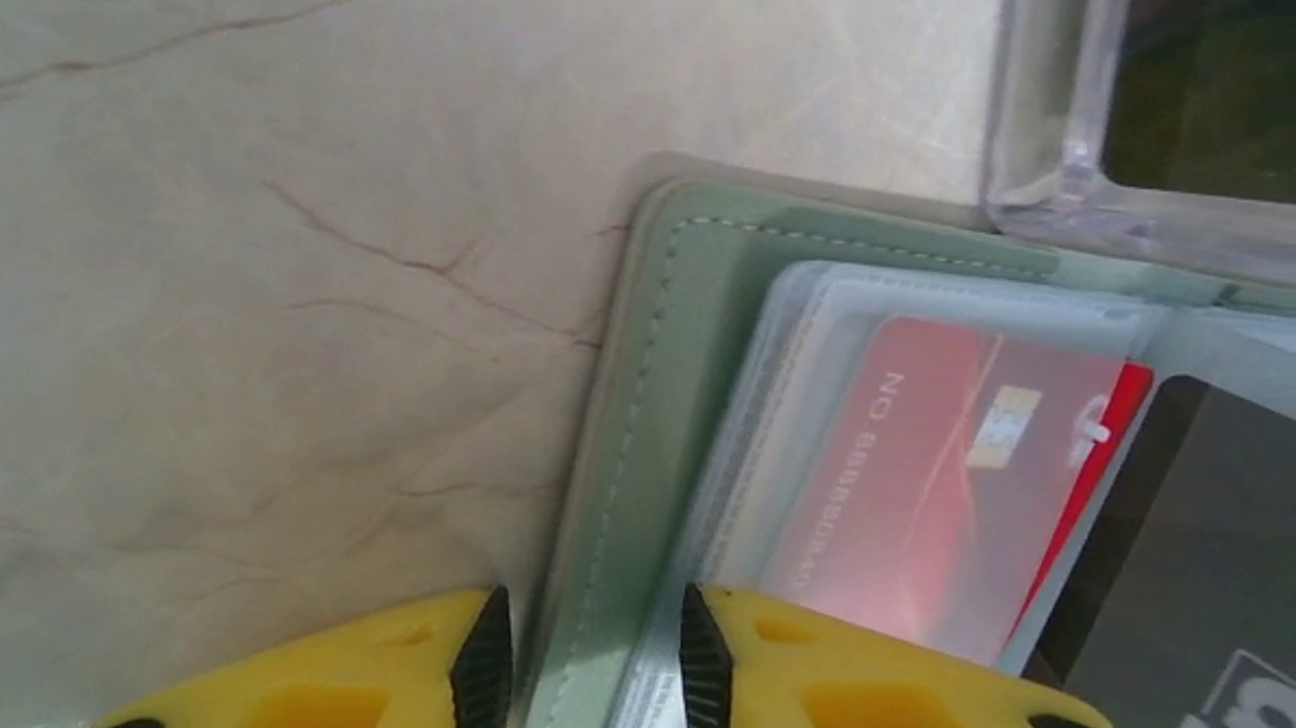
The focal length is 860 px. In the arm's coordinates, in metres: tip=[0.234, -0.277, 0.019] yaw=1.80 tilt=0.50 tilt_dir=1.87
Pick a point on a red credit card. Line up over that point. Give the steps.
Red credit card: pixel (970, 435)
Going straight down, the gripper lands at: (591, 625)
Error right in the picture ~ 0.045 m
Error up in the picture ~ 0.015 m
Picture right, in the arm's axes = (cos(yaw), sin(yaw)) = (cos(1.80), sin(1.80)) = (-0.227, 0.974)
Picture up, in the arm's axes = (-sin(yaw), cos(yaw)) = (-0.974, -0.227)
Move = error right * picture right + error up * picture up = 0.045 * (-0.227, 0.974) + 0.015 * (-0.974, -0.227) = (-0.025, 0.040) m
New position = tip + move = (0.234, -0.277) + (-0.025, 0.040) = (0.209, -0.237) m
Distance to move = sqrt((-0.025)**2 + 0.040**2) = 0.047 m
Lined up before moving (within 0.02 m)? 0.047 >= 0.02, so no
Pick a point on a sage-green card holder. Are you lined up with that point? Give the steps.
Sage-green card holder: pixel (709, 244)
Going straight down, the gripper lands at: (591, 625)
Error right in the picture ~ 0.014 m
Error up in the picture ~ 0.041 m
Picture right, in the arm's axes = (cos(yaw), sin(yaw)) = (cos(1.80), sin(1.80)) = (-0.227, 0.974)
Picture up, in the arm's axes = (-sin(yaw), cos(yaw)) = (-0.974, -0.227)
Move = error right * picture right + error up * picture up = 0.014 * (-0.227, 0.974) + 0.041 * (-0.974, -0.227) = (-0.043, 0.004) m
New position = tip + move = (0.234, -0.277) + (-0.043, 0.004) = (0.191, -0.273) m
Distance to move = sqrt((-0.043)**2 + 0.004**2) = 0.043 m
Lined up (within 0.02 m)? 0.043 >= 0.02, so no
